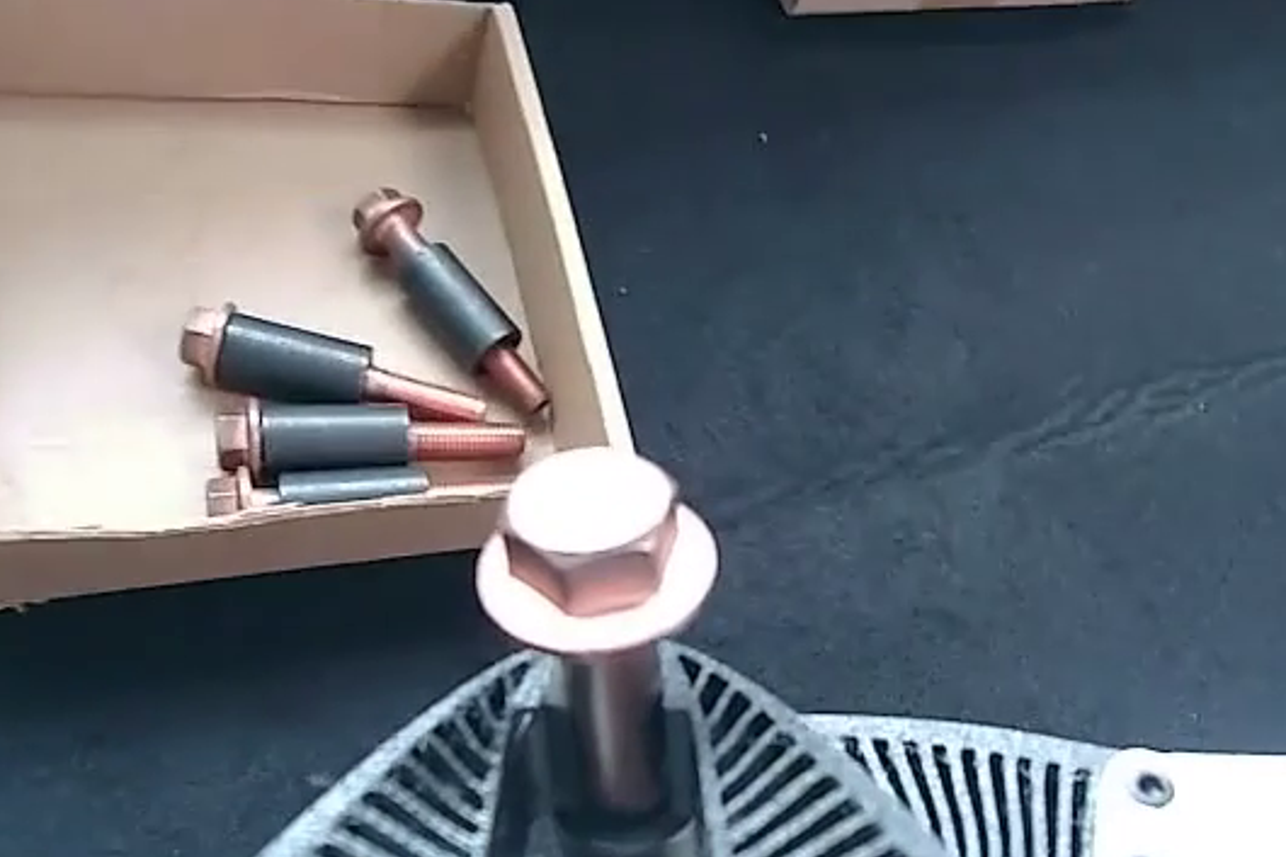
The dark grey metal sleeve at (304, 435) is at a depth of 24.4 centimetres.
The real-world width of the dark grey metal sleeve at (304, 435) is close to 1.4 centimetres.
Based on the photo, the length of the dark grey metal sleeve at (304, 435) is estimated at 3.1 centimetres.
The depth of the box at (171, 149) is 29.0 centimetres.
